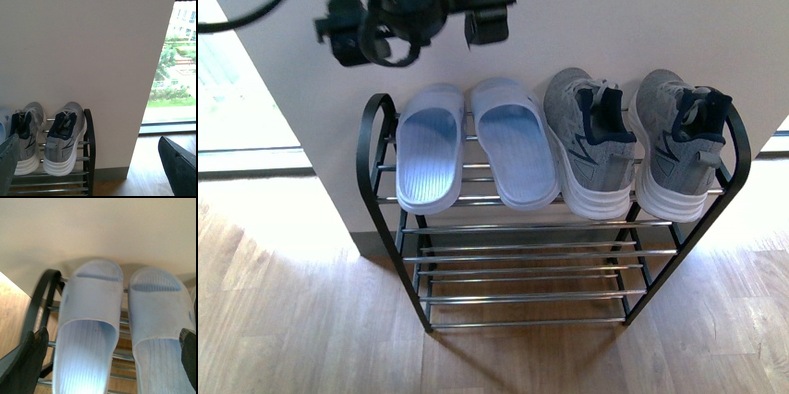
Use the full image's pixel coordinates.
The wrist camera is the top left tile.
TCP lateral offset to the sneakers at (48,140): 8.1 cm to the left
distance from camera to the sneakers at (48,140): 44.0 cm
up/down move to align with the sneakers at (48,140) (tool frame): 23.8 cm down
